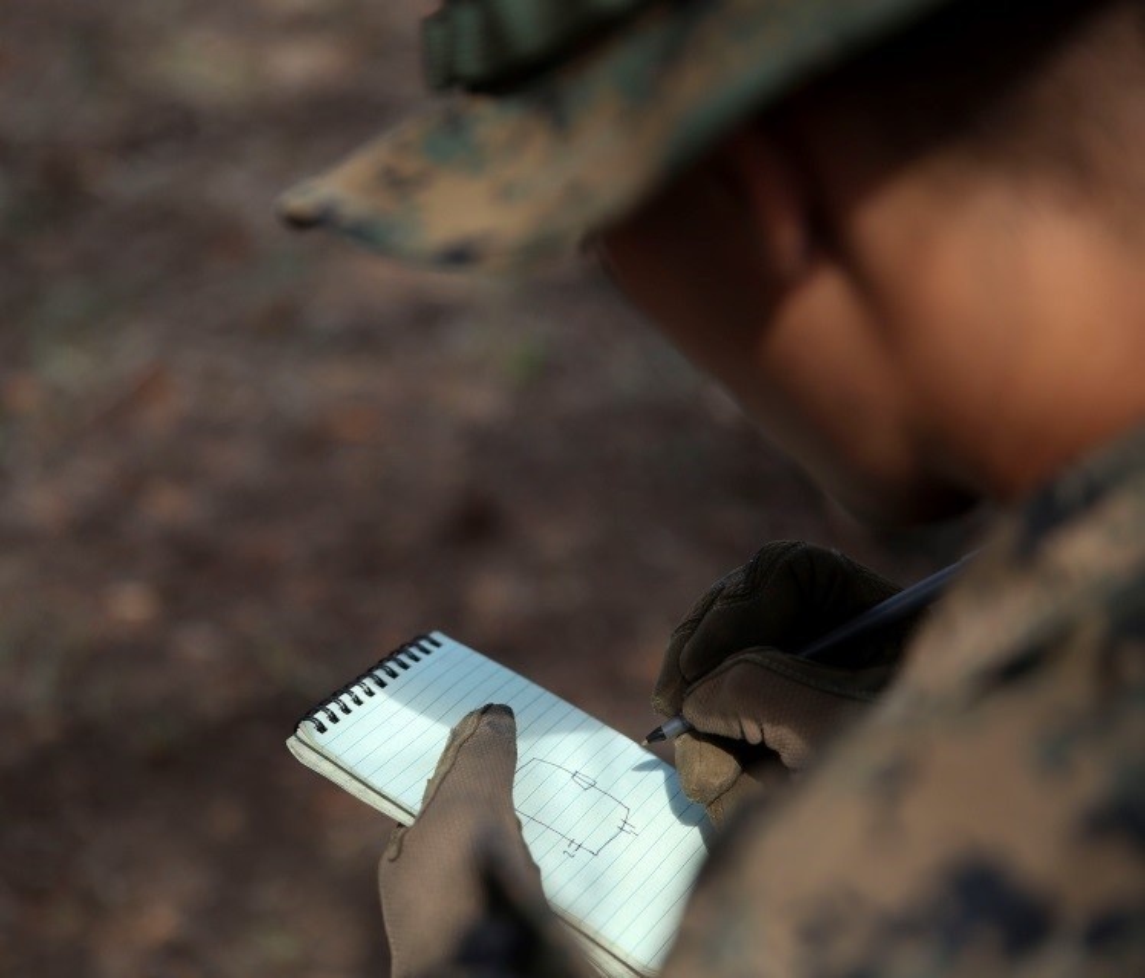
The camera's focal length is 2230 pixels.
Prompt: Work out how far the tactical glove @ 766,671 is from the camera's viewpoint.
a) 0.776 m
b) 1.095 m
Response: a)

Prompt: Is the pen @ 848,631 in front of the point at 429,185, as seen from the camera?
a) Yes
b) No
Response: b)

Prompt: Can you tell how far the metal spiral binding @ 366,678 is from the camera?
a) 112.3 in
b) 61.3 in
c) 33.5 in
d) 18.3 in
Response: c)

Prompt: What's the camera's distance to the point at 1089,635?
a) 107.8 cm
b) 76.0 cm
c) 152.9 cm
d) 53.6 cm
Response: d)

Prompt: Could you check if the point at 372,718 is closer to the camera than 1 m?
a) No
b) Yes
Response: b)

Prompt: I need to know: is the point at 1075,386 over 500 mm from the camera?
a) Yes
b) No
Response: a)

